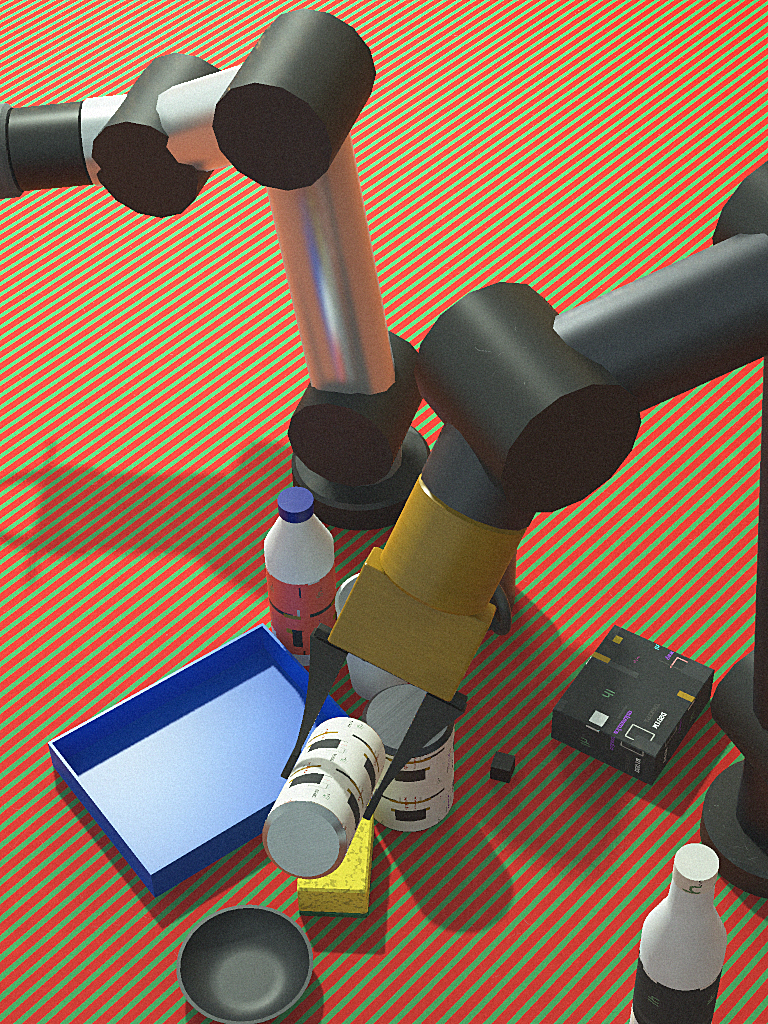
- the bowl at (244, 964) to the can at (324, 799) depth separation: 1 ft
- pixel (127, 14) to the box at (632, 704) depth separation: 3 ft
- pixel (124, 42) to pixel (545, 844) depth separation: 3 ft
